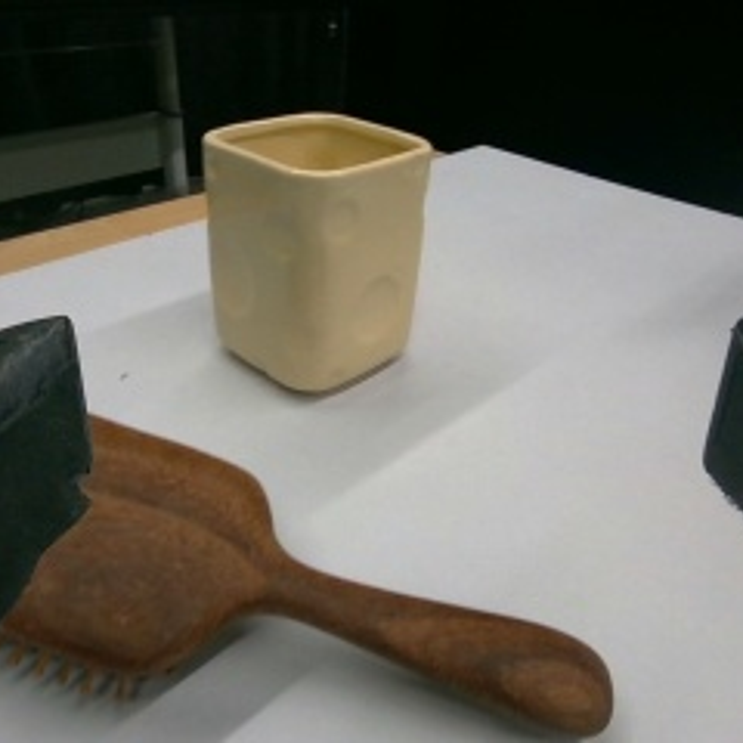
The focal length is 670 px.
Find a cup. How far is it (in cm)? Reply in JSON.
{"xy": [314, 178], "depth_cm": 25.9}
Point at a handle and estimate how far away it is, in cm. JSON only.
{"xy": [509, 660], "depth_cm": 18.6}
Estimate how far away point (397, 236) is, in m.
0.300
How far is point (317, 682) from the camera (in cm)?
20.4
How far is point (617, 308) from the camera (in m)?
0.419
